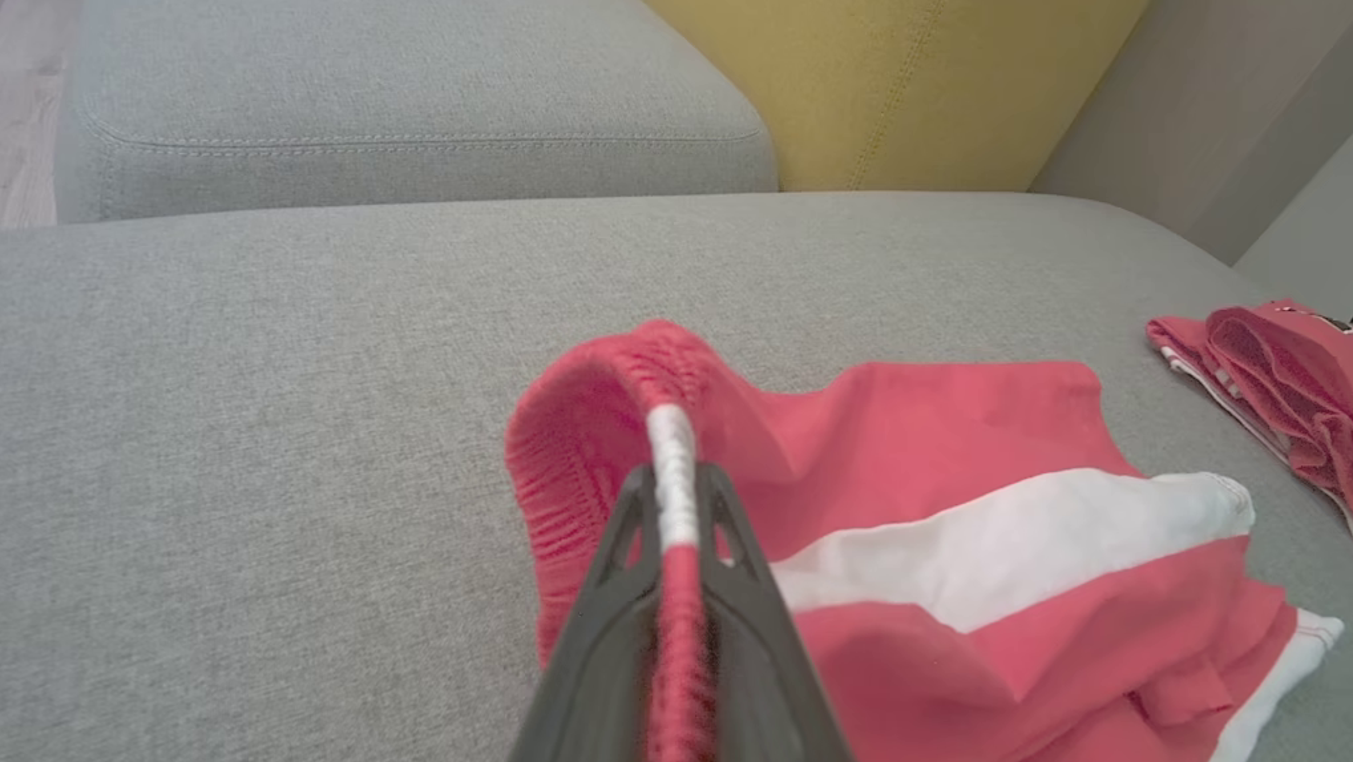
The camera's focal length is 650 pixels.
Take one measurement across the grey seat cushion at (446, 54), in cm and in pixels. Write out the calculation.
Physical size ≈ 50.8 cm
Opposite edges: (69, 72), (686, 43)
Size in pixels = √((686 - 69)² + (72 - 43)²) = 618 px
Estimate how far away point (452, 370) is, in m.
0.241
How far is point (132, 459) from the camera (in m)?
0.190
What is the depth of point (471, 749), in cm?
15.9
